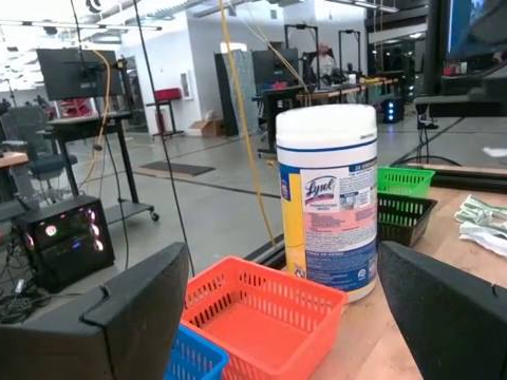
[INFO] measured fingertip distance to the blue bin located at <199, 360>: 20.2 centimeters
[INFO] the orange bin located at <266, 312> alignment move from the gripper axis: right 0.7 centimeters; down 19.7 centimeters
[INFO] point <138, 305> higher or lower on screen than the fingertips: lower
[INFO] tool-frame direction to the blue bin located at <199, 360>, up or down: down
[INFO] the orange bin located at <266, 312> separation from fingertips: 28.9 centimeters
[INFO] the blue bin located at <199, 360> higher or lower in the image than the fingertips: lower
